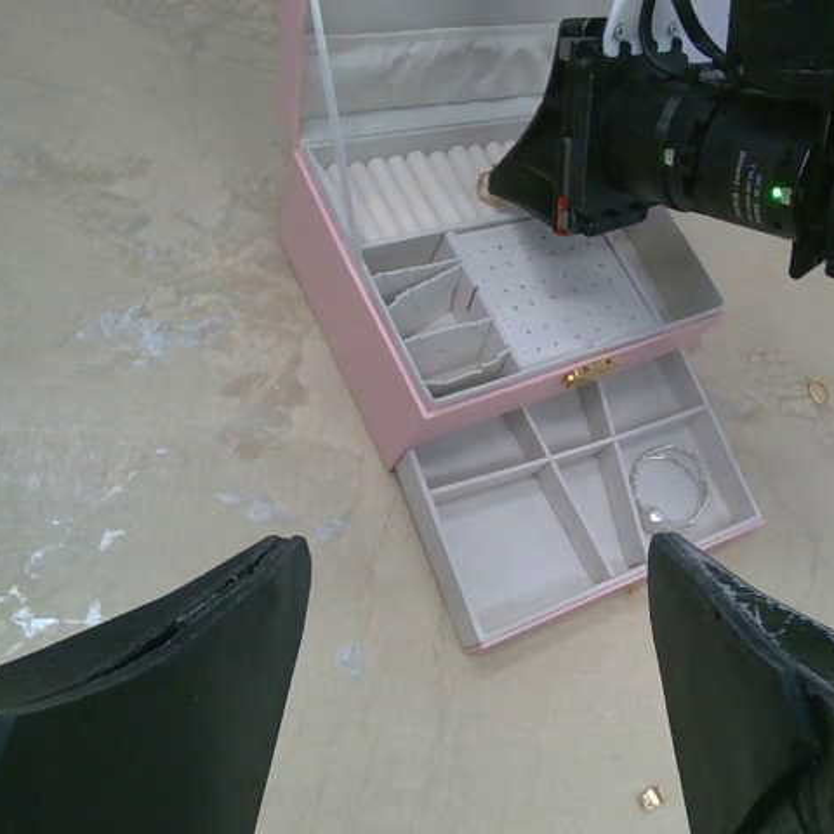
Straight-line range from the fingertips to the drawer near (527,503): 31 cm.
For the fingertips to be even with the pink jewelry box near (511,330), the arm must advance 24 cm.
